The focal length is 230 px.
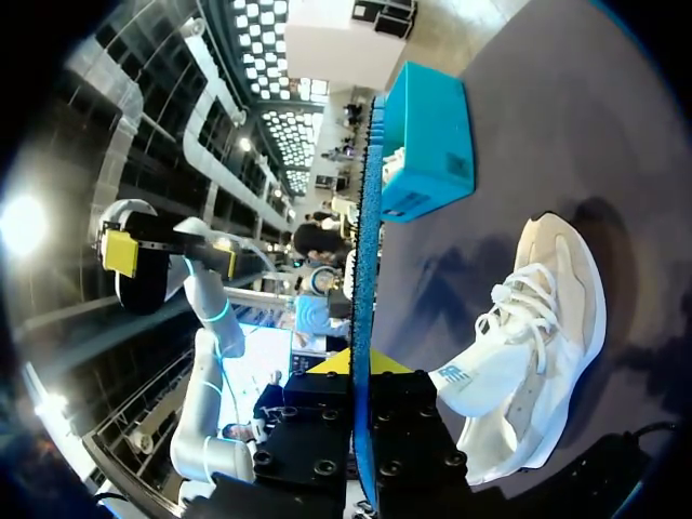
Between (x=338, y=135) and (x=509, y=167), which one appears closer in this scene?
(x=509, y=167)

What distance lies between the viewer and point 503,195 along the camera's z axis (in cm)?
28.5

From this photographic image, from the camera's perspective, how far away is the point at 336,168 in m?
6.640

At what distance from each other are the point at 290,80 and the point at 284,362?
6643 millimetres

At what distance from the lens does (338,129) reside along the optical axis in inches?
235.52

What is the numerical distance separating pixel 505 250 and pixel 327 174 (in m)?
7.225

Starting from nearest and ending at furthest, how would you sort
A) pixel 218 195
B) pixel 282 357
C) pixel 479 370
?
pixel 479 370, pixel 282 357, pixel 218 195

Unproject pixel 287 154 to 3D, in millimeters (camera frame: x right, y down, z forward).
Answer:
(-2544, -3843, 6858)

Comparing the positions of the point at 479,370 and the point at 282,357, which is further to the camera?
the point at 282,357

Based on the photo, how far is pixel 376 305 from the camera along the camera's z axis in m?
0.919

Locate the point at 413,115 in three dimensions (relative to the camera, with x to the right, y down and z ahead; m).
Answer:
(0.092, -0.266, 0.331)

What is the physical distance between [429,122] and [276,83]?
6951 millimetres

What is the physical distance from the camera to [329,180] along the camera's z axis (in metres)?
6.824

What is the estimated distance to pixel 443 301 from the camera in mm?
434

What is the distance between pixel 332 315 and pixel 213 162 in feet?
18.212

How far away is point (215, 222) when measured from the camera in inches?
227.01

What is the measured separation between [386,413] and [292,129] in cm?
786.3

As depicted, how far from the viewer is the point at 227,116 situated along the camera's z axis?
4.728 m

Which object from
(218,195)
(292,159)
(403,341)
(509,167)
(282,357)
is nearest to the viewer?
(509,167)

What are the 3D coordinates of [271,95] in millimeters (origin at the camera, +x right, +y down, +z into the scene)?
(-2677, -5109, 5030)

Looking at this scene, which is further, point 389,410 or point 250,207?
point 250,207

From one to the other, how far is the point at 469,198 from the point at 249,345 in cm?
197.7

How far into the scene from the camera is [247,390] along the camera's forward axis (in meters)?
1.572
